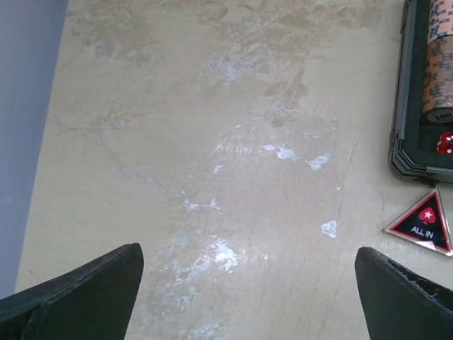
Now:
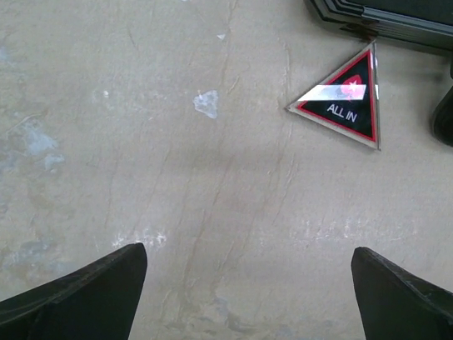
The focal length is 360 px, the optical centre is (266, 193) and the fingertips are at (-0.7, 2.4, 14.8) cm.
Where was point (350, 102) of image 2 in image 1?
[427, 225]
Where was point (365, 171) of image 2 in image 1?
[446, 274]
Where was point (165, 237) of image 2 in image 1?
[299, 322]
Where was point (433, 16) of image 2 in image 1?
out of view
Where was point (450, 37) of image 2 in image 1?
out of view
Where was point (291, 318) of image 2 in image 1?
out of view
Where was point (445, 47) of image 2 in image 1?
out of view
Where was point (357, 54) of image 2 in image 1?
[427, 195]
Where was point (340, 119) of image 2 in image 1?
[421, 236]
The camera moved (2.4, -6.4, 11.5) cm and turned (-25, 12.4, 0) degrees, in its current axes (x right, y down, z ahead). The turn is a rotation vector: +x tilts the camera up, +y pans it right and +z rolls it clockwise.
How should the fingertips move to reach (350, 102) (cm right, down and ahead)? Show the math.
In image 1: (427, 225)
Lens distortion: small
Without the rotation = (427, 225) rotated by (25, -12.4, 0) degrees = (346, 65)
Shift in y = 65 - 102 = -37 px
Pixels from centre = 65 - 193 = -128 px
Depth = (focal length · move down - pixels from centre · move ahead) / shift = (360 · (-6.4) - (-128) · 11.5) / (-37) = (-2304 - (-1472)) / (-37) = -832 / (-37) = 22.5 cm
Right of the camera = (x - centre x) · depth / focal length = (350 - 266) · 22.5 / 360 = 5.2 cm
Down from the camera = (y - centre y) · depth / focal length = (102 - 193) · 22.5 / 360 = -5.7 cm
From the fingertips = (right, down, depth) - fingertips = (5.2, -5.7, 22.5) - (-0.7, 2.4, 14.8) = (5.9, -8.1, 7.7) cm
Between the fingers? no
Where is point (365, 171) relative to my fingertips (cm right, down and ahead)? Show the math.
In image 1: (446, 274)
Lens distortion: small
Without the rotation = (446, 274) rotated by (25, -12.4, 0) degrees = (356, 114)
Shift in y = 114 - 171 = -57 px
Pixels from centre = 114 - 193 = -79 px
Depth = (focal length · move down - pixels from centre · move ahead) / shift = (360 · (-6.4) - (-79) · 11.5) / (-57) = (-2304 - (-908.5)) / (-57) = -1395.5 / (-57) = 24.5 cm
Right of the camera = (x - centre x) · depth / focal length = (365 - 266) · 24.5 / 360 = 6.7 cm
Down from the camera = (y - centre y) · depth / focal length = (171 - 193) · 24.5 / 360 = -1.5 cm
From the fingertips = (right, down, depth) - fingertips = (6.7, -1.5, 24.5) - (-0.7, 2.4, 14.8) = (7.4, -3.9, 9.7) cm
Between the fingers? no
